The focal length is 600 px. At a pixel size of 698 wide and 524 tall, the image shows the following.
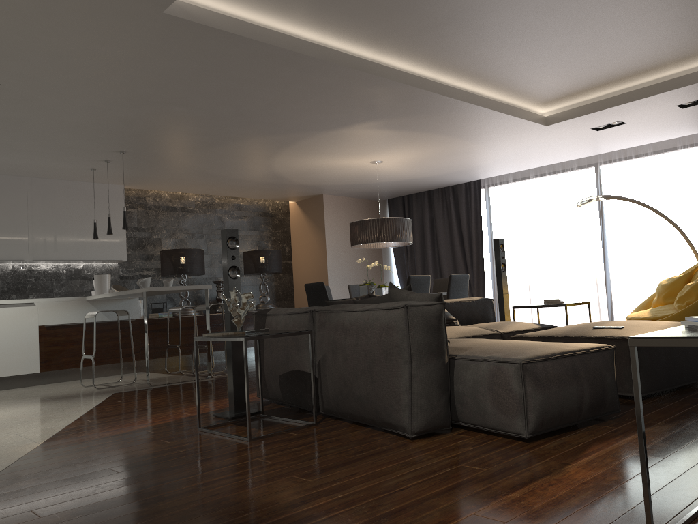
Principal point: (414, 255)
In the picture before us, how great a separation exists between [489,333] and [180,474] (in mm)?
2707

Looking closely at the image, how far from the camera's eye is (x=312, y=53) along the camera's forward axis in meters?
4.36

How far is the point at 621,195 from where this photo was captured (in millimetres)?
8523

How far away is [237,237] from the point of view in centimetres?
417

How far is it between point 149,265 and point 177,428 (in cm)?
547

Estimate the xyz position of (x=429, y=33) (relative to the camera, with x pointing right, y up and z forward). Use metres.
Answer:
(0.11, 1.68, 4.53)

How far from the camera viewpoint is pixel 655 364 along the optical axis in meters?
3.67

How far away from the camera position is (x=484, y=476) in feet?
7.62

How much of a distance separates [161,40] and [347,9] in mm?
1241

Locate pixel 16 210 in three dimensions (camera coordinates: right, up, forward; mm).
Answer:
(-4789, 546, 7199)

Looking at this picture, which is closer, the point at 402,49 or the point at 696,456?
the point at 696,456

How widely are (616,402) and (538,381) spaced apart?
612 mm

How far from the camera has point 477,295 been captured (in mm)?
9801

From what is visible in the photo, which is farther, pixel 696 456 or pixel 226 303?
pixel 226 303

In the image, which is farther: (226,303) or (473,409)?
(226,303)

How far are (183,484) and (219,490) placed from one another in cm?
21

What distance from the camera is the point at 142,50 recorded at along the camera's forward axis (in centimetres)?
406

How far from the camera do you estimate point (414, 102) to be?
551 cm

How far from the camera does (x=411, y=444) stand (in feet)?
9.57

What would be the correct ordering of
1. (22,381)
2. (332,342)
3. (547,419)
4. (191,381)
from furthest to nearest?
(22,381), (191,381), (332,342), (547,419)

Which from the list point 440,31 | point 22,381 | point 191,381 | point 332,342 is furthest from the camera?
point 22,381

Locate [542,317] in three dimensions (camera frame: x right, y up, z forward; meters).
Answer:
(1.97, -0.95, 9.25)

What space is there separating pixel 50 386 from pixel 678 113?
298 inches
